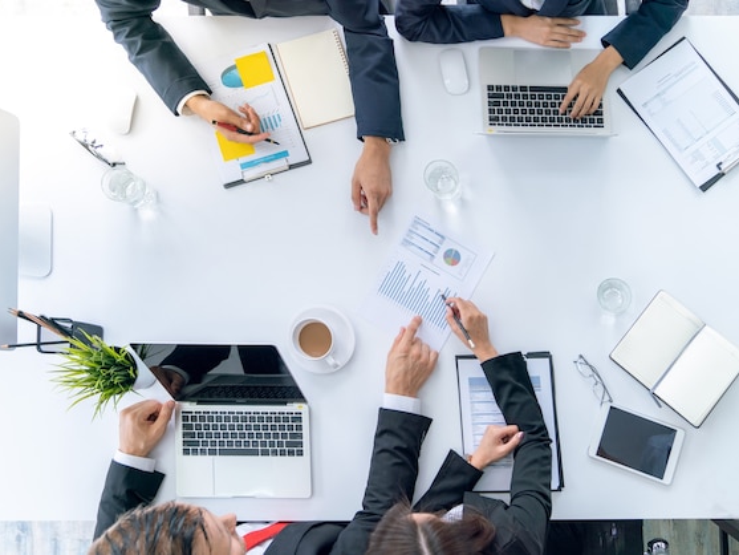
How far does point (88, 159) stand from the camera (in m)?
1.43

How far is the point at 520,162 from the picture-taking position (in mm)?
1411

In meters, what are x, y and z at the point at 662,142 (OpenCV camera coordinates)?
(0.64, -0.30, 1.40)

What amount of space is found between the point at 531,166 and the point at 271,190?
1.90 ft

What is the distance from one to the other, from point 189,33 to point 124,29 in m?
0.14

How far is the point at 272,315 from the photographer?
140 cm

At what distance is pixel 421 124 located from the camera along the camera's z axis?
1.43 metres

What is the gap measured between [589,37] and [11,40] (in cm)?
131

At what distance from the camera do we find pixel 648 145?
1404 mm

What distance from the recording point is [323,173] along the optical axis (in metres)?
1.42

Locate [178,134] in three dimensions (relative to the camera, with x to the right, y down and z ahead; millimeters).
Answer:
(-431, -322, 1432)

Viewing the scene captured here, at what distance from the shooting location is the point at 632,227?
54.9 inches

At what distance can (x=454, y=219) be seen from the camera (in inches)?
55.1

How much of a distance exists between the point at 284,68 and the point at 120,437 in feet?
2.91

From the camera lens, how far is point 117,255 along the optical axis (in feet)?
4.66

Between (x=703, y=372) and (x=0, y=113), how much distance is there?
1523 millimetres

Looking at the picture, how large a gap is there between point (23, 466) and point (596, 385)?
1.26 meters

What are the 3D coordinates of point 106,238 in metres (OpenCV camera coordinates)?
(-0.59, -0.09, 1.42)
